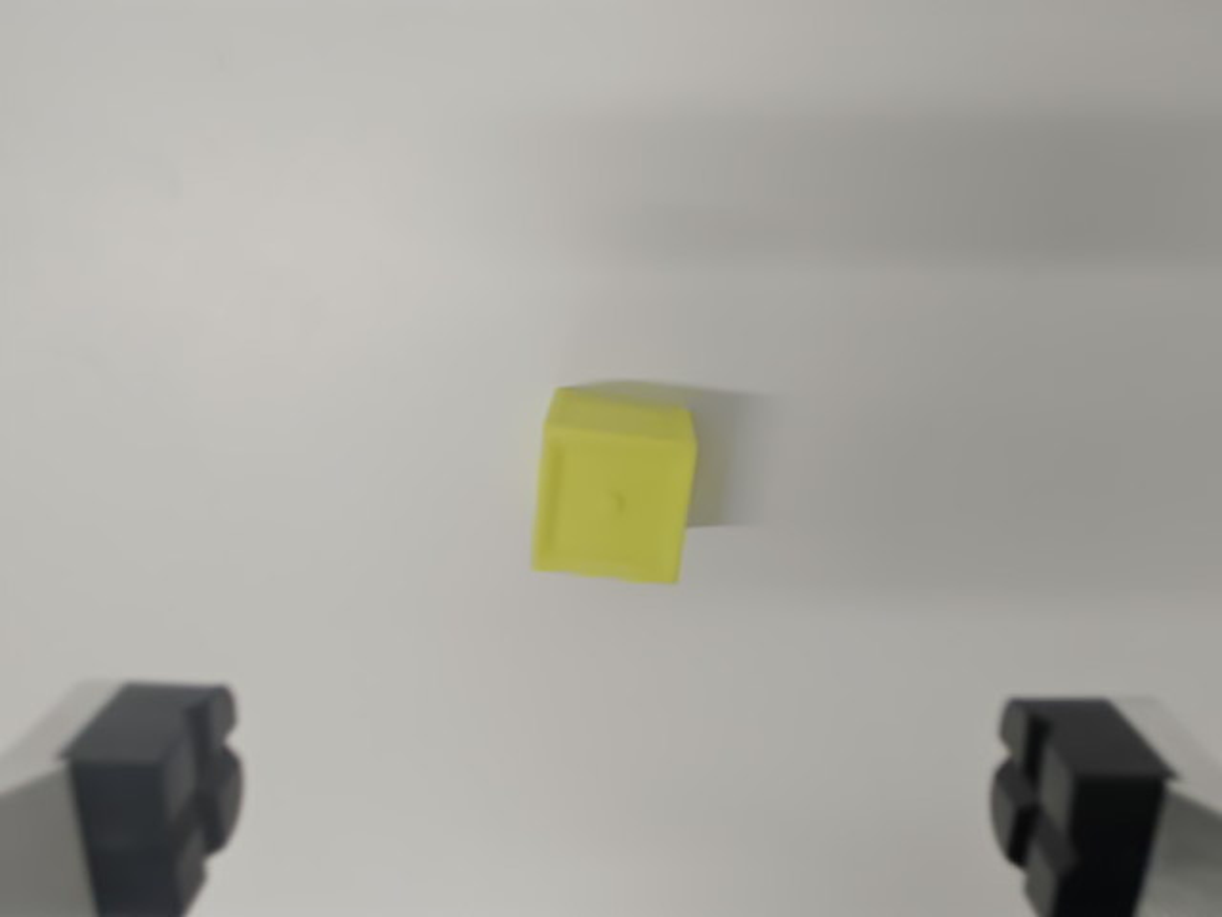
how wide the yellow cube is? ~5.1 centimetres
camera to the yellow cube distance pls ~33.2 centimetres
